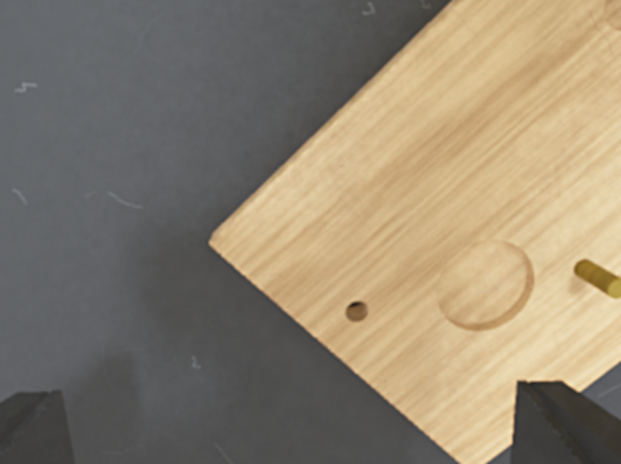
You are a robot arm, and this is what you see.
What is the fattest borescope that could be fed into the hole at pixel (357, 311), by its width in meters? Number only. 0.006
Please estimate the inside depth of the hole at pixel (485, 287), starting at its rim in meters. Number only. 0.004
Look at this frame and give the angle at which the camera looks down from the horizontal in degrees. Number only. 70
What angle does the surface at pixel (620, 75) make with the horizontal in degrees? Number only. 0
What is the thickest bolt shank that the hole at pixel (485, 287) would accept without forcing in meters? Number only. 0.027
